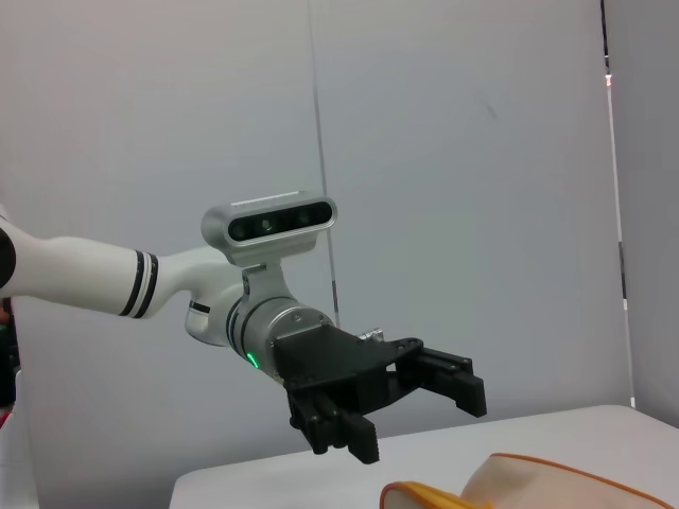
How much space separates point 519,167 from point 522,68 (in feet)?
0.448

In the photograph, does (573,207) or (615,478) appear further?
(573,207)

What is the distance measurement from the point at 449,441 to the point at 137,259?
46.2 centimetres

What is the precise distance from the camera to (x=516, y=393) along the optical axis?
3.022ft

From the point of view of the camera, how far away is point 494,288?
91.2cm

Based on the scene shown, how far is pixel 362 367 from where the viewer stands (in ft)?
1.316

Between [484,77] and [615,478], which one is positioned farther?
[484,77]

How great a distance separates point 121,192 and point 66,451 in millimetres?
336

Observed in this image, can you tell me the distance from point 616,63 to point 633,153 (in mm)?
128

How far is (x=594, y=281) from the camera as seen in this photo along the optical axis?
92.9 centimetres

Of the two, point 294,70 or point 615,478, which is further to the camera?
point 294,70

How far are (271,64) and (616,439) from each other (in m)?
0.636

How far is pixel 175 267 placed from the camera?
1.817 feet

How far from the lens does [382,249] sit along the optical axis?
0.885m

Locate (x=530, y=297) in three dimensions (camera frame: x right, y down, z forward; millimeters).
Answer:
(263, 59, 919)

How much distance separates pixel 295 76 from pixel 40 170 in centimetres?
34.1

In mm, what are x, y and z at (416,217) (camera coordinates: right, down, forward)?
(97, -53, 889)

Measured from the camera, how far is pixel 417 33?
87.7cm

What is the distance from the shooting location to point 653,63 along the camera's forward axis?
0.814 m

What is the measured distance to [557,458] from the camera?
28.52 inches

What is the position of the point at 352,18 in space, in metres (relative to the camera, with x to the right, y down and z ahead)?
(0.008, -0.317, 0.862)
